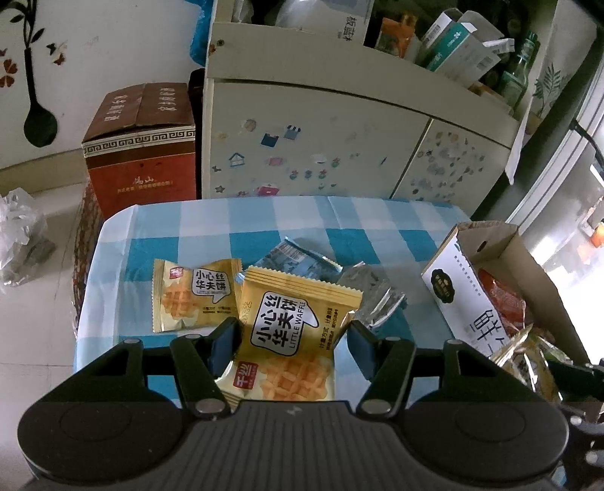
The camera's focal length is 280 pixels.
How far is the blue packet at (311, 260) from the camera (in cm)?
27.3
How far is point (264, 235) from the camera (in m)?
0.30
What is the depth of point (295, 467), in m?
0.04
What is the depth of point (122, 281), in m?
0.23
